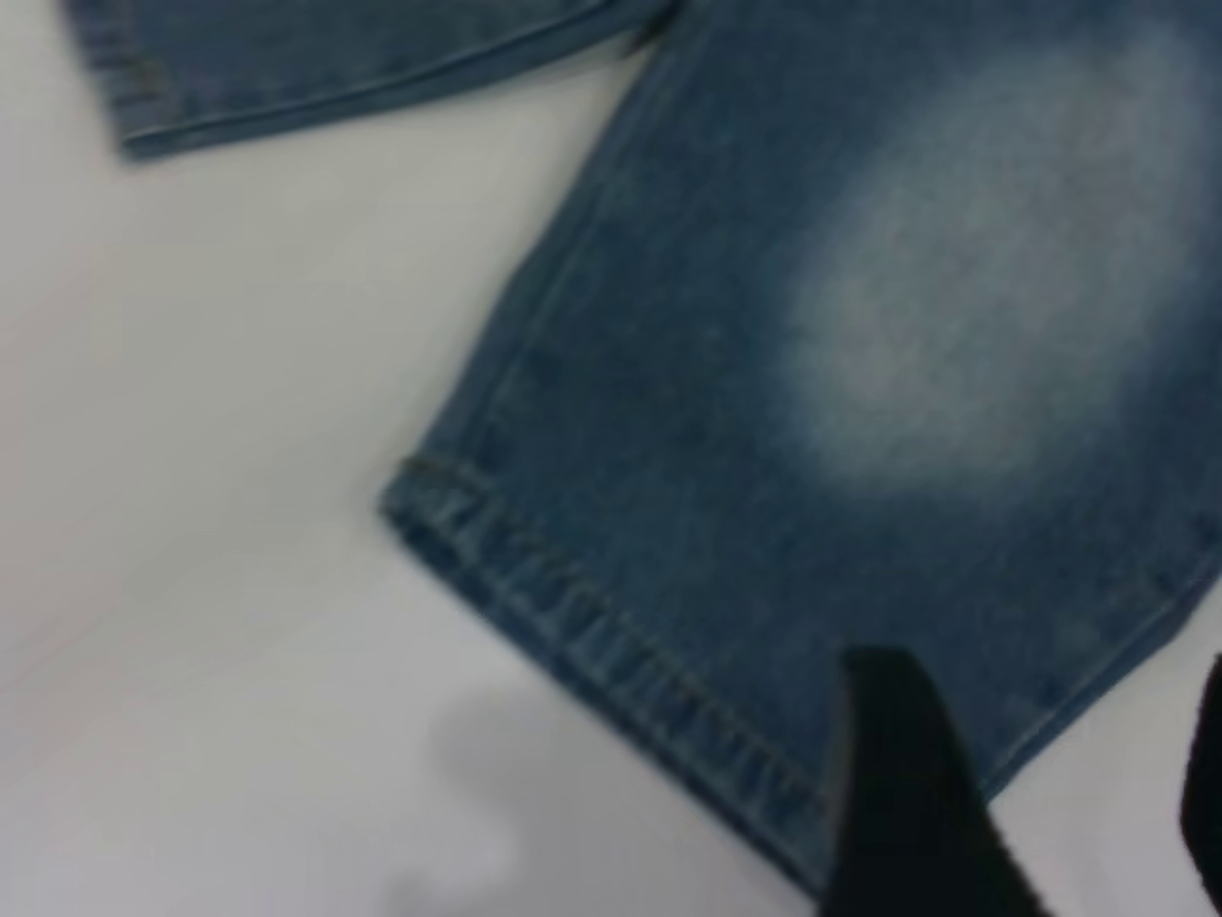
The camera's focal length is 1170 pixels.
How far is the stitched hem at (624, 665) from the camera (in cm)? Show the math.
True span ≈ 2.4 cm
Edges: (589, 705), (646, 641)
Span in the image = √((646 - 589)² + (705 - 641)²) = 86 px
Depth = focal length · true span / span in the image = 1170 · 2.4 / 86 = 32.7 cm
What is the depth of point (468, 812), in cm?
32.3
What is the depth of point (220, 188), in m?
0.353
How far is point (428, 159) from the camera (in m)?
0.357
